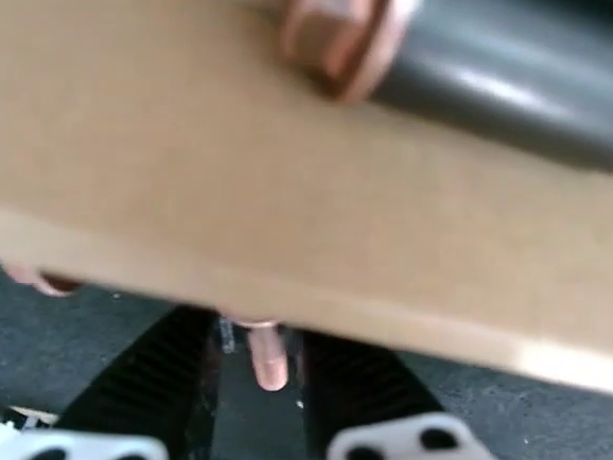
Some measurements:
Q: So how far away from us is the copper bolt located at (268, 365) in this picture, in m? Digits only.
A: 0.114
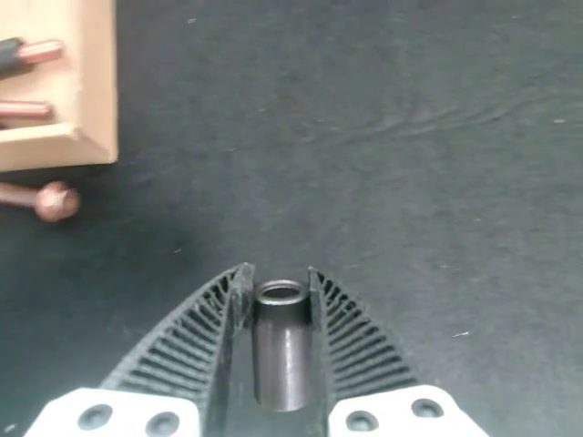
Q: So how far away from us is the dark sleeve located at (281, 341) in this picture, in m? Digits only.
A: 0.125
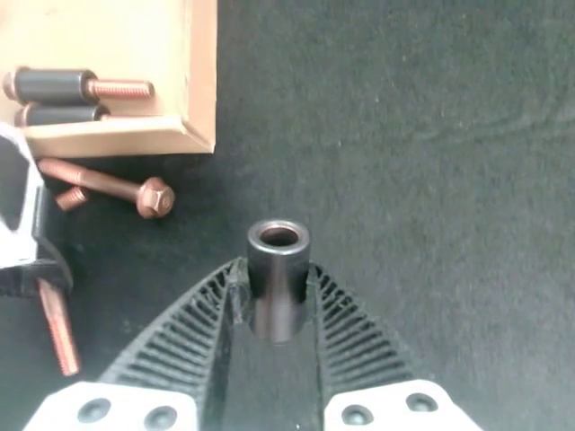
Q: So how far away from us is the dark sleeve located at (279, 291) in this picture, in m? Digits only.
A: 0.125
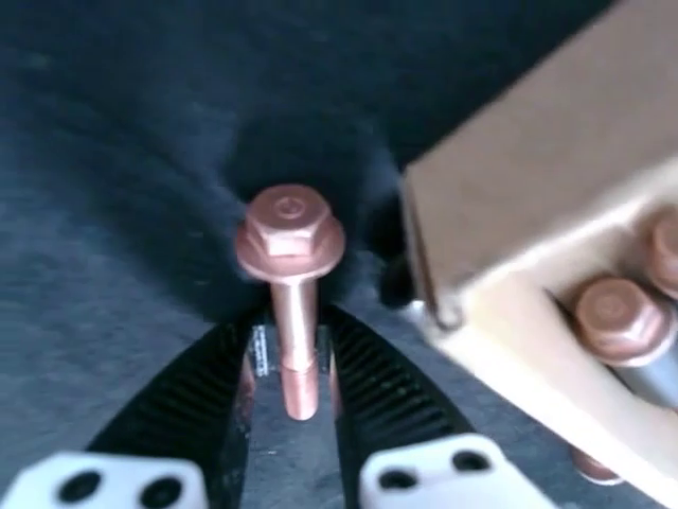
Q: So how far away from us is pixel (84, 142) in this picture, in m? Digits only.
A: 0.099
